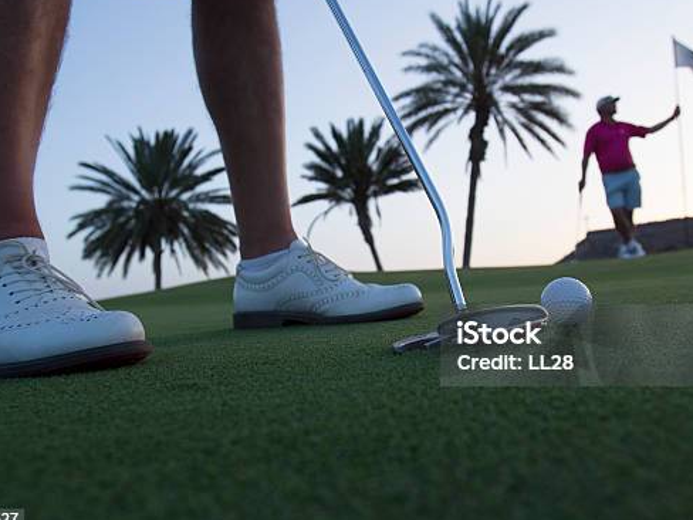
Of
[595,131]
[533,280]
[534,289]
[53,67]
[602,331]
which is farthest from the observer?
[595,131]

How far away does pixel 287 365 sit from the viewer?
1.33 meters

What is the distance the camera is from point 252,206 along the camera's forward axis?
2.35 metres

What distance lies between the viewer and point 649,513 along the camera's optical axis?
49 cm

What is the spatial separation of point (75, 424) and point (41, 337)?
58 centimetres

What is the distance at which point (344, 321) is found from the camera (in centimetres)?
235

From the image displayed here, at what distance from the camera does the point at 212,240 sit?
24.1m

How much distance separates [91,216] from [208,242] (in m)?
3.80

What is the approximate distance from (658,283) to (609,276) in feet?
9.14

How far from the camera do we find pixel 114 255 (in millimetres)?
22770

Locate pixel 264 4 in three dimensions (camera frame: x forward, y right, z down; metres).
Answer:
(2.43, -0.27, -0.85)

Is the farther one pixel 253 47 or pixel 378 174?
pixel 378 174

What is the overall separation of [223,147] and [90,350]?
109 centimetres

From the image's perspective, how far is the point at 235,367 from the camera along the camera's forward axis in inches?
54.2

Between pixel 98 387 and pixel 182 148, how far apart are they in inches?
881

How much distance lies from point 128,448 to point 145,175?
23.2 meters

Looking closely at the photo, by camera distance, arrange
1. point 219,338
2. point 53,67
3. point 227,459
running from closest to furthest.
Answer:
point 227,459
point 53,67
point 219,338

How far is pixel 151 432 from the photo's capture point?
0.82 meters

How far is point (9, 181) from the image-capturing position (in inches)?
61.9

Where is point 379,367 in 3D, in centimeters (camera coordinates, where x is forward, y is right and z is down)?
(122, 6, 18)

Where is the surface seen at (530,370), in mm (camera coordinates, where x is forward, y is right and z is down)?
(1013, 256, 153)

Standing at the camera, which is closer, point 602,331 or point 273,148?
point 602,331

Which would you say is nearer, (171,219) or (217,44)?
(217,44)
